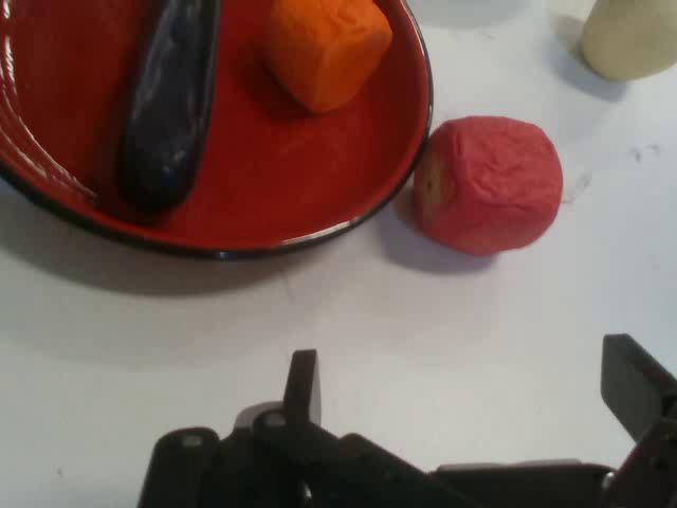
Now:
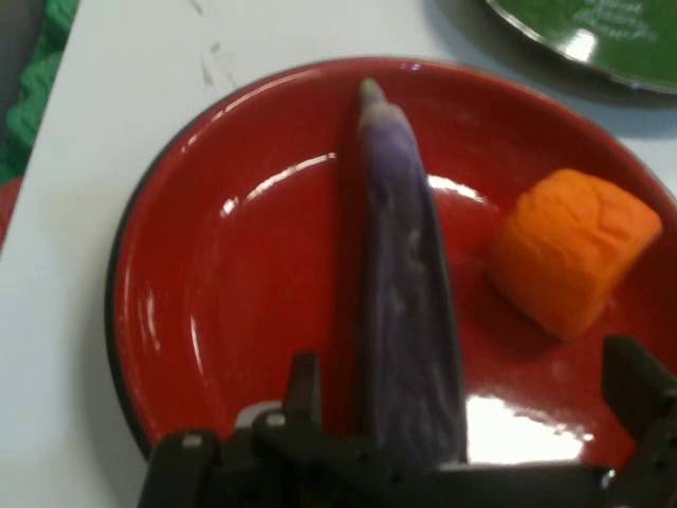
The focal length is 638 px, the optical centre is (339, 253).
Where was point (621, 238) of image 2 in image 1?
[348, 22]
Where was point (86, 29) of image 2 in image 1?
out of view
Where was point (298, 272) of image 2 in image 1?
[102, 25]
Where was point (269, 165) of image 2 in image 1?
out of view
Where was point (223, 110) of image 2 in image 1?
out of view
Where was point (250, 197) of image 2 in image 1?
out of view
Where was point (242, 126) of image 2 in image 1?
out of view
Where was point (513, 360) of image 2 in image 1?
[269, 121]
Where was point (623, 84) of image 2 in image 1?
out of view
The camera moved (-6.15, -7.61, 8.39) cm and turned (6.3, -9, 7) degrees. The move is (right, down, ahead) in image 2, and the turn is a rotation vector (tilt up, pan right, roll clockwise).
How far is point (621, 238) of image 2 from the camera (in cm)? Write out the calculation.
In image 1: (348, 22)
Lens distortion: small
With the camera's turn undone = (348, 22) rotated by (-6.3, 9, -7) degrees = (424, 91)
Disparity in x = 424 − 621 = -197 px
Pixels from centre = 424 − 339 = 85 px
Depth = (focal length × move right − pixels from centre × move ahead) ÷ disparity = (638 × (-6.15) − 85 × 8.39) ÷ (-197) = (-3923.7 − 713.15) ÷ (-197) = -4636.85 ÷ (-197) = 23.5 cm
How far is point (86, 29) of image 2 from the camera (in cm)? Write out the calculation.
In image 1: out of view, so can't triangulate
Depth ≈ 34.0 cm
